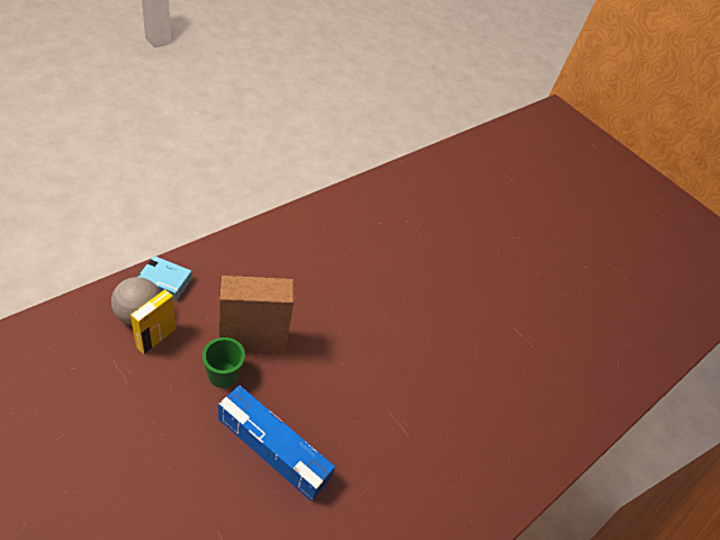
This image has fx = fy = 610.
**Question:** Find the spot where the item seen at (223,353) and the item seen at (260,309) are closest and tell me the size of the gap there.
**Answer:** 7 mm

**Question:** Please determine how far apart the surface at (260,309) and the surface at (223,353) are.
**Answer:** 82 mm

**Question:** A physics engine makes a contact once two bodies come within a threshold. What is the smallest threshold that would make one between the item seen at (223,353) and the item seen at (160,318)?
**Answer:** 61 mm

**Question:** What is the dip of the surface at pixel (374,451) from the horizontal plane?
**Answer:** 0°

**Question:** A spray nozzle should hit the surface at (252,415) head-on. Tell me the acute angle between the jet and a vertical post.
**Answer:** 0°

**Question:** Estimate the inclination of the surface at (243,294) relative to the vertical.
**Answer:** 88°

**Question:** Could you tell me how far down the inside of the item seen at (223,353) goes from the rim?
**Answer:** 40 mm

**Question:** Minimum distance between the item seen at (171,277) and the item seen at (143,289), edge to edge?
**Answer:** 10 mm

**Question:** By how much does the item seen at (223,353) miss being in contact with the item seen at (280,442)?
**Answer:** 16 mm

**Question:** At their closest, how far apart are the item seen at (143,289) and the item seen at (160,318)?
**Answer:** 5 mm

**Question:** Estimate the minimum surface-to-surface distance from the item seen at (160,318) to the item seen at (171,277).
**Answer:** 33 mm

